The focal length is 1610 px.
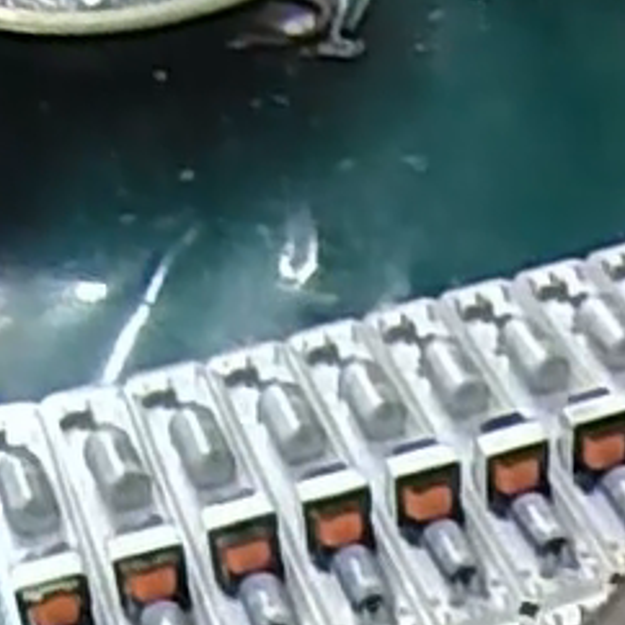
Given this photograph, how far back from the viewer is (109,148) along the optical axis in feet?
1.183

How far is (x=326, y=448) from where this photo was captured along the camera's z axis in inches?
10.56

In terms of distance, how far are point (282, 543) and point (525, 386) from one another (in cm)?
5.7

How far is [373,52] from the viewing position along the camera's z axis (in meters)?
0.385

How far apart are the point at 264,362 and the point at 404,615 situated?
0.216ft

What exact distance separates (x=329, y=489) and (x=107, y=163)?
0.132 metres

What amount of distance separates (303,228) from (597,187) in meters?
0.061

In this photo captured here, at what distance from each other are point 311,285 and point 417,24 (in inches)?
4.20

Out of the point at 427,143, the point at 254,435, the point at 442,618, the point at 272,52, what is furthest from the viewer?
the point at 272,52

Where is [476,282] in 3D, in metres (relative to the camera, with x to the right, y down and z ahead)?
(0.031, -0.006, 0.305)

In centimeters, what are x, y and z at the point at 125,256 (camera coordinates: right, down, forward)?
(-3.8, -1.1, 32.9)

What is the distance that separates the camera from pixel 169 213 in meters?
0.339

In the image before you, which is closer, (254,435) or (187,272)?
(254,435)

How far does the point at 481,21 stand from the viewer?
391 millimetres

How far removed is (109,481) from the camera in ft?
0.854

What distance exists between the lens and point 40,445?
0.901 ft

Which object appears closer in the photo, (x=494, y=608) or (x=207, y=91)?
(x=494, y=608)

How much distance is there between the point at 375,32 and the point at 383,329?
0.118 meters

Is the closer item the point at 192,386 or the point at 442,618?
the point at 442,618

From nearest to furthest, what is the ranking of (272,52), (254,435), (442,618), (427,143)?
(442,618) → (254,435) → (427,143) → (272,52)

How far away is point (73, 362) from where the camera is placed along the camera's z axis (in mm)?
302

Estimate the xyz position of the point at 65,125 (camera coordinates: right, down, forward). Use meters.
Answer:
(-0.057, -0.043, 0.376)

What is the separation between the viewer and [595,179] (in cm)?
33.2
